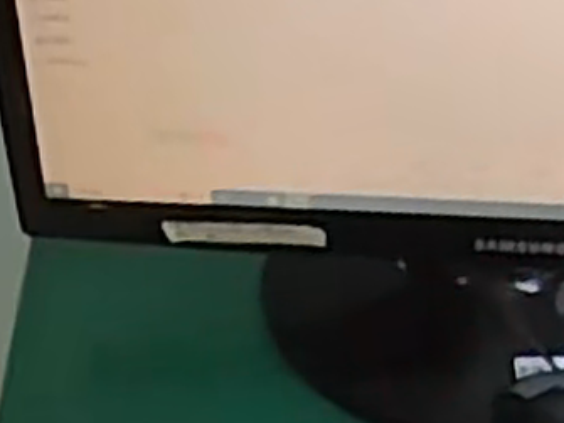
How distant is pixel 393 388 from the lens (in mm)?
674

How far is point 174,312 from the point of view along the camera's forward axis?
0.71m

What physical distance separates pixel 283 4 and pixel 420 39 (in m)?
0.06

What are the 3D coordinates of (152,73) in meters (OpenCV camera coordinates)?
(-0.057, -0.060, 0.571)

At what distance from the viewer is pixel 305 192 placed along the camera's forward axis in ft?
1.98

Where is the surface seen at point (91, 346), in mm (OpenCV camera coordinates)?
(-104, 73, 701)

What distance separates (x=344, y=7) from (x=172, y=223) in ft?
0.44

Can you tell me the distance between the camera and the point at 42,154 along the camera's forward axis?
23.70 inches

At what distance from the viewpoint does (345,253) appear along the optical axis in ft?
2.36

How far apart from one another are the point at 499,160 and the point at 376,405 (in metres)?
0.15

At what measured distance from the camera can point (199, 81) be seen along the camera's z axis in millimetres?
573

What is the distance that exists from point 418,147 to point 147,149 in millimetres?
123

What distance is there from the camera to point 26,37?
0.57 meters

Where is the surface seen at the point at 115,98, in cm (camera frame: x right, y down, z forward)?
(-7.4, -5.0, 58.0)

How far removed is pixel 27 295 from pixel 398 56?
263 millimetres

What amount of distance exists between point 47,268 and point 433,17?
276 mm

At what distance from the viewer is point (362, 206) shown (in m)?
0.61

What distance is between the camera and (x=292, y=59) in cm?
57.2
